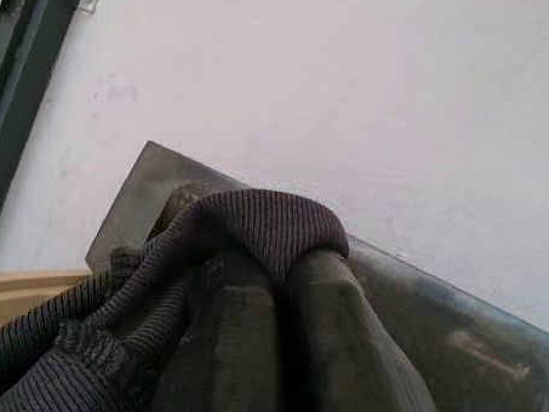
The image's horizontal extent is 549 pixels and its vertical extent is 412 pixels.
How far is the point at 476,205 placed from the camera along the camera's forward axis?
1.521 ft

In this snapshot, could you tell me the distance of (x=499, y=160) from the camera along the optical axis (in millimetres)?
460

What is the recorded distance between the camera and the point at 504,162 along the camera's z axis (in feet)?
1.505

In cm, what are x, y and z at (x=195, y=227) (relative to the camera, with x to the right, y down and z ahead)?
(-1.5, 0.4, 9.3)

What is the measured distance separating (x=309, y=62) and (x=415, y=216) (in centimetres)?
20.3

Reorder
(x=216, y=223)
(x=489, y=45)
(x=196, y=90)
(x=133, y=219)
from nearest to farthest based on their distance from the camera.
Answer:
(x=216, y=223), (x=133, y=219), (x=489, y=45), (x=196, y=90)

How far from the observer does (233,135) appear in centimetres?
57.6

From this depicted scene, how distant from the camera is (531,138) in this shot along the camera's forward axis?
0.452 m

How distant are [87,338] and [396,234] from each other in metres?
0.432

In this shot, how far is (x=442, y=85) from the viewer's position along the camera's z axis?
1.600 feet

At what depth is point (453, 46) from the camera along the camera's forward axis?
48.8 cm

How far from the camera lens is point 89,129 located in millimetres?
658

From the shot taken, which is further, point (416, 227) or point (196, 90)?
point (196, 90)

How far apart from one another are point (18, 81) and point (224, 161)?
0.354m

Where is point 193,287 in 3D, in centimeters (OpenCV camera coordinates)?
(-1.5, 1.5, 8.8)

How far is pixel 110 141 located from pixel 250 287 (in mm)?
613

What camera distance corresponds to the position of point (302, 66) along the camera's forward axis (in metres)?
0.550

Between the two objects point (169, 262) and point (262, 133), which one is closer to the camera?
point (169, 262)

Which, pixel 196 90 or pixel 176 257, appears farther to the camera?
pixel 196 90

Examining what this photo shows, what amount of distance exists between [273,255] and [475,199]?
424 mm

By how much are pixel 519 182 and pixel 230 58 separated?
0.338 m

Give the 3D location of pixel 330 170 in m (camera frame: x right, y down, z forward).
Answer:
(0.058, -0.037, 0.525)

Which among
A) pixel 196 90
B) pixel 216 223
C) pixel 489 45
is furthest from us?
pixel 196 90
